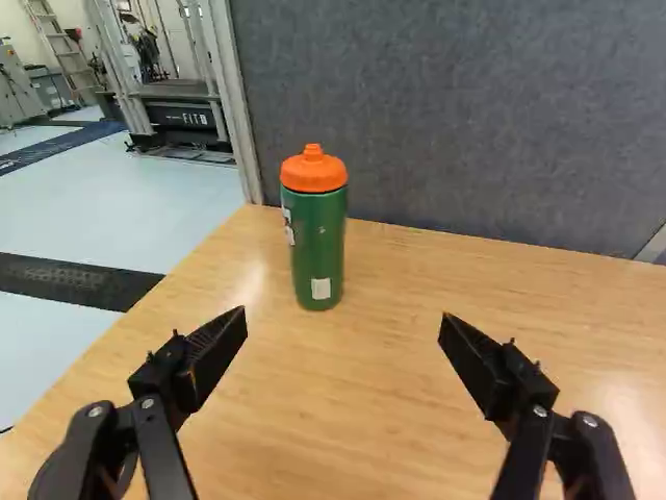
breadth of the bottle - 6.6 cm
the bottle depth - 28.2 cm
